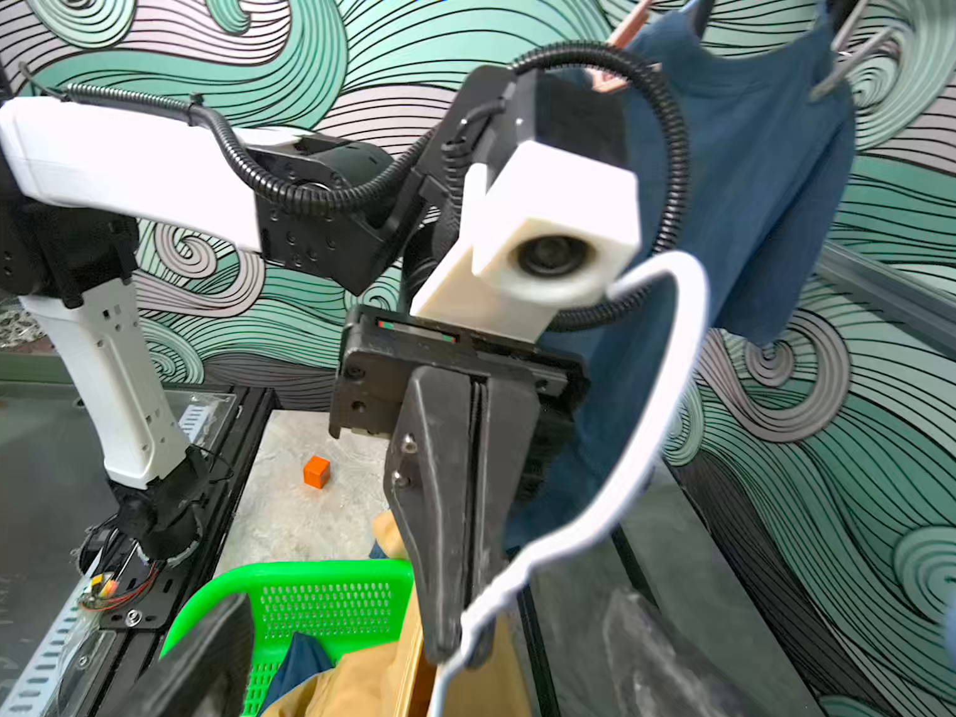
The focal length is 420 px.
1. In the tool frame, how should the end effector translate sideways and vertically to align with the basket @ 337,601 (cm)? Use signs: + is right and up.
(-9.3, -31.9)
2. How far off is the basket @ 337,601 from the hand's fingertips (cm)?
41.0
